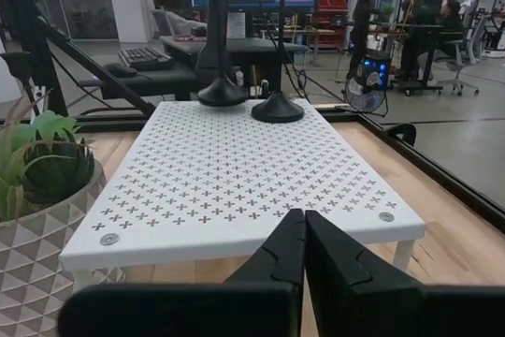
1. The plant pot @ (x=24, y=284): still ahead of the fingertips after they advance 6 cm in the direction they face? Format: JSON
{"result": true}
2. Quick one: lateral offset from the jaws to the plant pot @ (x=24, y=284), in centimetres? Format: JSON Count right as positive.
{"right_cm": -20.2}
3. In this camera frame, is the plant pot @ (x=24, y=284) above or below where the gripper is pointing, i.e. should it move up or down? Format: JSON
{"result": "down"}
